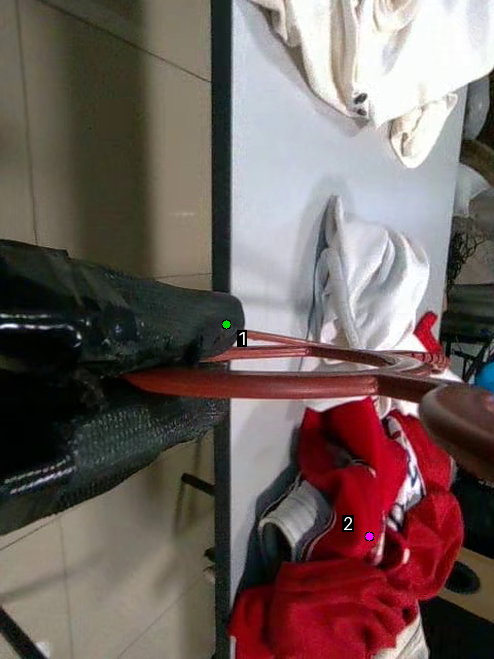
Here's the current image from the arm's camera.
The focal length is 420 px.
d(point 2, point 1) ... 29 centimetres.
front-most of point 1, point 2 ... Point 1.
